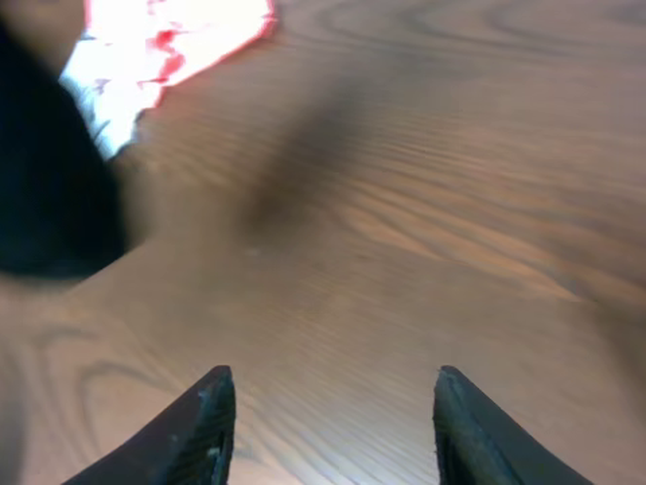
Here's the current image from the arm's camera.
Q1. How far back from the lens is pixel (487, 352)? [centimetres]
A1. 27.1 centimetres.

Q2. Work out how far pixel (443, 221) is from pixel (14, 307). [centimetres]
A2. 50.0 centimetres.

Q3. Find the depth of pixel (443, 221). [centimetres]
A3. 32.5 centimetres.

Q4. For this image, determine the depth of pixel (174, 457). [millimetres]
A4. 62 millimetres.

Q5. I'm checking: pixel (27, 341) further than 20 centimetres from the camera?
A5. Yes.

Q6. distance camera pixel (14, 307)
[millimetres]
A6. 518 millimetres.

